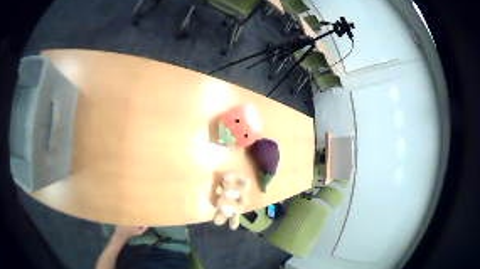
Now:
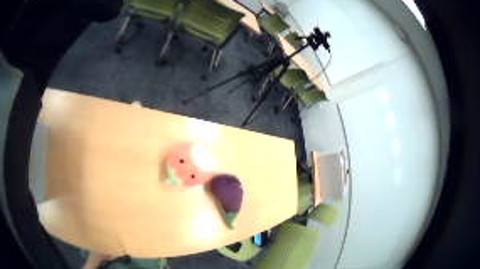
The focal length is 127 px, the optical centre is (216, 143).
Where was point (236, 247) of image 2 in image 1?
[252, 218]
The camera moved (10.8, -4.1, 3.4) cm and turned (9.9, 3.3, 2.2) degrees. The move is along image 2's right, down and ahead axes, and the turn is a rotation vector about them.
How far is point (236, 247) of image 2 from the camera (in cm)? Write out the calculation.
Same point in image 1: (252, 218)
Lens distortion: too large to triangulate
Depth ≈ 70.6 cm
